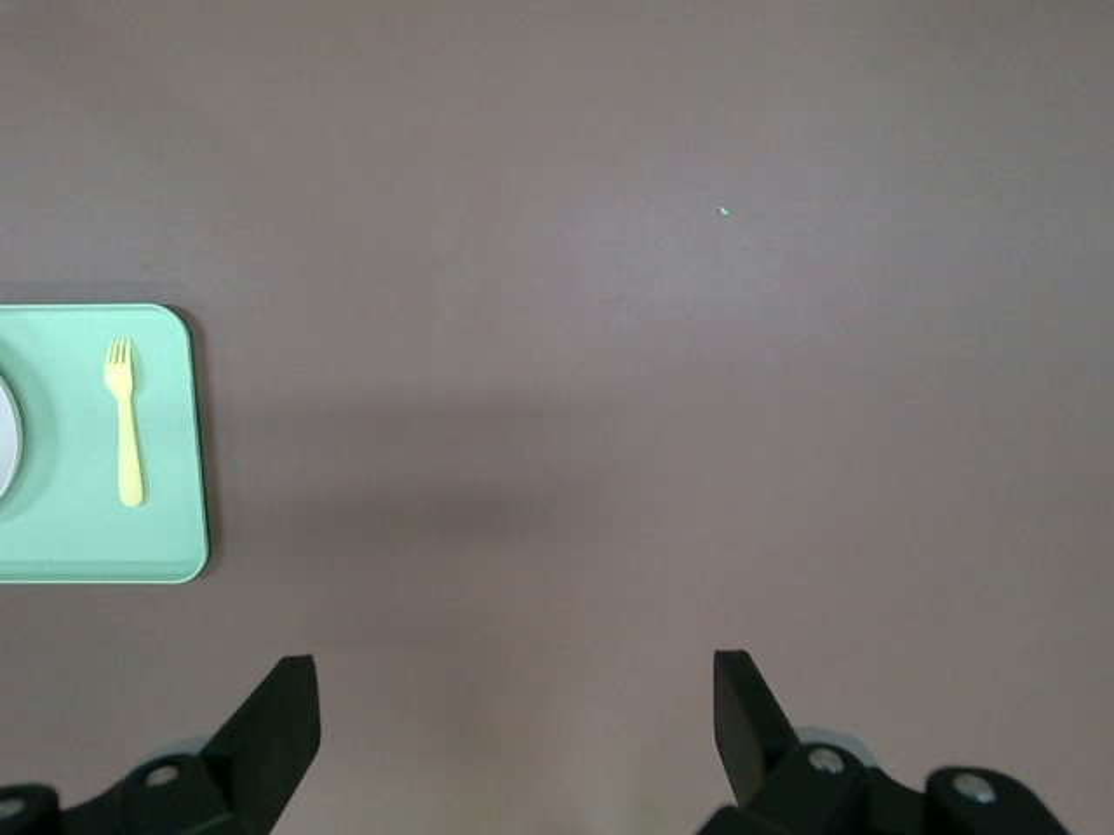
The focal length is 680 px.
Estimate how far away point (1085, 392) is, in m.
0.59
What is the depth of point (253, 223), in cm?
59.2
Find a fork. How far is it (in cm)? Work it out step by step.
Position in the image: (117, 364)
Endpoints: (116, 340), (130, 504)
Size in pixels = √((130 − 116)² + (504 − 340)²) = 165 px
Physical size ≈ 15.5 cm
Distance = focal length × physical size / size in pixels = 680 × 15.5 / 165 = 63.9 cm
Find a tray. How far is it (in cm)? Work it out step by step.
Position in the image: (67, 531)
Endpoints: (104, 305), (104, 581)
Size in pixels = 581 − 305 = 276 px
Physical size ≈ 26.8 cm
Distance = focal length × physical size / size in pixels = 680 × 26.8 / 276 = 66.0 cm
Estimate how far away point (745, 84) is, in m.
0.56
